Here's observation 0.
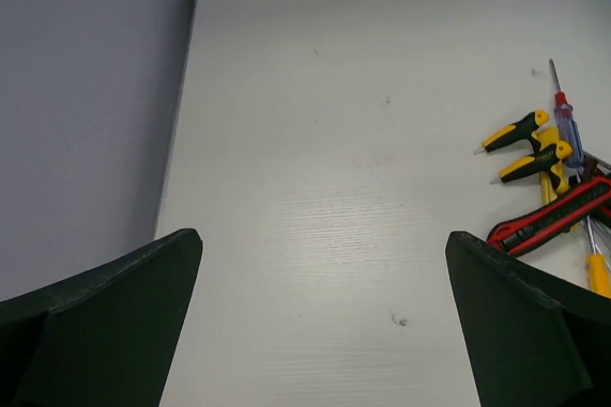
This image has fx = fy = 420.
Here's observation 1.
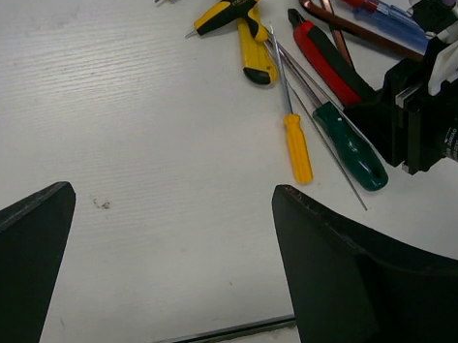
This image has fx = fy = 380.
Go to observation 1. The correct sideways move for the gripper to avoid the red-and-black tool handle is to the left.
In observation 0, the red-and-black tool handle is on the right.
